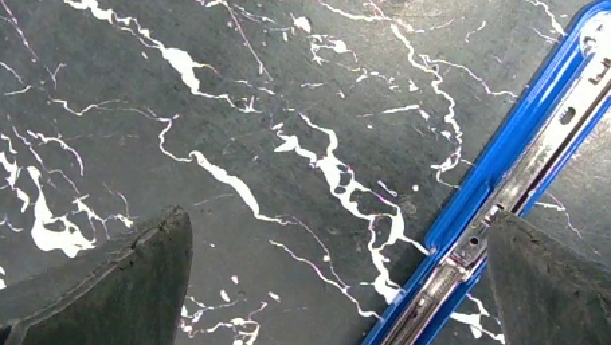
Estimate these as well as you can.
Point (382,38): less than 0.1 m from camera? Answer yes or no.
No.
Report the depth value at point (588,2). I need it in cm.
26.3
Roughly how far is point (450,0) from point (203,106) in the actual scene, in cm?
13.9
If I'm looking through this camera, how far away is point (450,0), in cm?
27.7
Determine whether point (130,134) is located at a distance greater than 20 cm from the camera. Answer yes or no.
Yes.
